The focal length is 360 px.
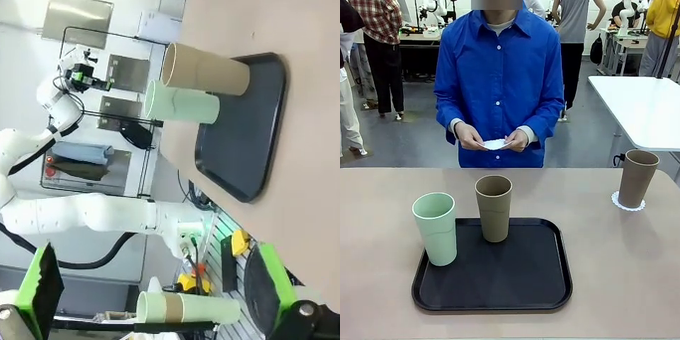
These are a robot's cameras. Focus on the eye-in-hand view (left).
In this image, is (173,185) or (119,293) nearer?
(173,185)

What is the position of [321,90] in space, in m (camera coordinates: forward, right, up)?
(0.462, 0.211, 0.108)

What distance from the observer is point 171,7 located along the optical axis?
423.5cm

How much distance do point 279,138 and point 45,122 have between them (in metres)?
4.030

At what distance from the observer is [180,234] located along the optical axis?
1.117 metres

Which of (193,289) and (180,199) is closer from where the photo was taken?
(193,289)

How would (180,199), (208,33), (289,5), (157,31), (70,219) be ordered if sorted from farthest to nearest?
(157,31) > (180,199) > (70,219) > (208,33) > (289,5)

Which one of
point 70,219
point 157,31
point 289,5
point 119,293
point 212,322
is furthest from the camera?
point 119,293

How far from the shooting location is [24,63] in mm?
3998

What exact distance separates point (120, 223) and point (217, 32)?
0.604m

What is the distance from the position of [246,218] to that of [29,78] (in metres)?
4.062

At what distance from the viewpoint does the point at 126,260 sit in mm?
4801

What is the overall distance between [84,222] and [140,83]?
11.623 feet

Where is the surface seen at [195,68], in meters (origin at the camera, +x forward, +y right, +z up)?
(0.626, 0.046, 0.181)

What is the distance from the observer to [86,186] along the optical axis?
442.1 cm

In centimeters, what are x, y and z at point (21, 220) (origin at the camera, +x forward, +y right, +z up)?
(99.2, -43.4, -15.1)

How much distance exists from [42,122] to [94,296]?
2.525 meters

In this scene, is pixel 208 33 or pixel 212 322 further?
pixel 208 33

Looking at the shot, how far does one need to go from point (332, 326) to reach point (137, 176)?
4.563 meters

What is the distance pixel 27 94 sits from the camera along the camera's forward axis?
407.6 cm

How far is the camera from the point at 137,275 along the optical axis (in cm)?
487.6

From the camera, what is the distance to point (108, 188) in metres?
4.536

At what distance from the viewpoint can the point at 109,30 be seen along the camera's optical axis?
4146 mm
